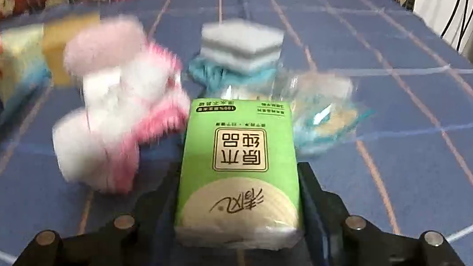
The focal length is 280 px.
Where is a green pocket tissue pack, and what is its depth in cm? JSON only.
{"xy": [238, 196], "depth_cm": 9.6}
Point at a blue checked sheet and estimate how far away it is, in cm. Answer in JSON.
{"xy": [444, 156], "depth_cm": 16.6}
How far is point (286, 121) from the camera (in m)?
0.125
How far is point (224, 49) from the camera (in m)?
0.224
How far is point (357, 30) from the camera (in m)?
0.346
